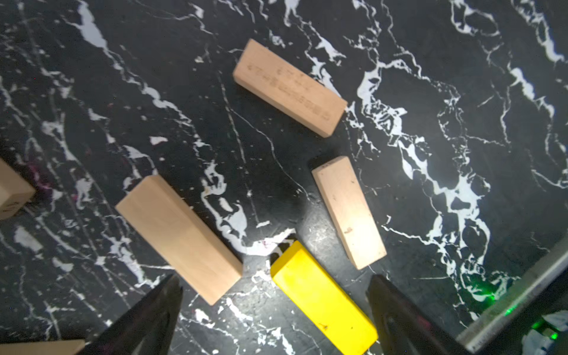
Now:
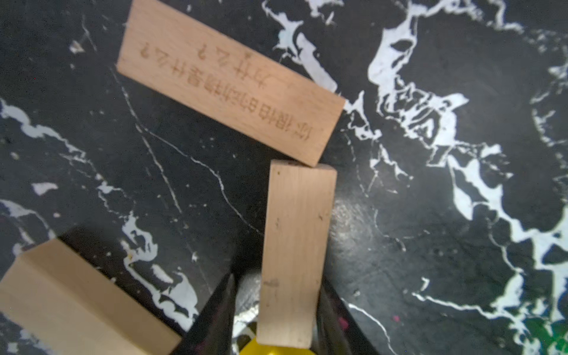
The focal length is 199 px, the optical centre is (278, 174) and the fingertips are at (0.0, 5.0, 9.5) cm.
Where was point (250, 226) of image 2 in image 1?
[287, 174]
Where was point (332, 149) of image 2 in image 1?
[337, 131]
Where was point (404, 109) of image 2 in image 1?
[375, 113]
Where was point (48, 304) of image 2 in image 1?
[157, 213]
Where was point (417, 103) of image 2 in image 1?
[382, 110]
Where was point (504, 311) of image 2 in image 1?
[433, 239]
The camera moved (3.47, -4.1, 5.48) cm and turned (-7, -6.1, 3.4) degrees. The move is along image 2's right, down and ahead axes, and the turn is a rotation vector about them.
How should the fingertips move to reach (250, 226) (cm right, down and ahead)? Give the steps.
In image 1: (287, 174)
Lens distortion: small
Corrected for the turn = (287, 174) rotated by (7, 6.1, -3.4) degrees = (308, 148)
Disparity in y = 148 - 226 = -78 px
Pixels from centre = 148 - 174 = -26 px
Depth = (focal length × move down - pixels from centre × move ahead) / disparity = (199 × (-4.1) - (-26) × 5.48) / (-78) = (-815.9 - (-142.48)) / (-78) = -673.42 / (-78) = 8.6 cm
Right of the camera ≈ -1.2 cm
Down from the camera ≈ 2.1 cm
From the fingertips = (right, down, depth) - fingertips = (-1.2, 2.1, 8.6) - (0.0, 5.0, 9.5) = (-1.2, -2.9, -0.9) cm
Would closing now pinch that exact spot? no
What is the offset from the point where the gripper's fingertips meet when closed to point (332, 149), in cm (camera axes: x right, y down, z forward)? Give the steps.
In image 1: (337, 131)
Lens distortion: small
Corrected for the turn = (337, 131) rotated by (7, 6.1, -3.4) degrees = (360, 98)
Disparity in y = 98 - 149 = -51 px
Pixels from centre = 98 - 174 = -76 px
Depth = (focal length × move down - pixels from centre × move ahead) / disparity = (199 × (-4.1) - (-76) × 5.48) / (-51) = (-815.9 - (-416.48)) / (-51) = -399.42 / (-51) = 7.8 cm
Right of the camera = (x - centre x) × depth / focal length = (332 - 278) × 7.8 / 199 = 2.1 cm
Down from the camera = (y - centre y) × depth / focal length = (149 - 174) × 7.8 / 199 = -1.0 cm
From the fingertips = (right, down, depth) - fingertips = (2.1, -1.0, 7.8) - (0.0, 5.0, 9.5) = (2.1, -6.0, -1.7) cm
Would closing now pinch that exact spot? no
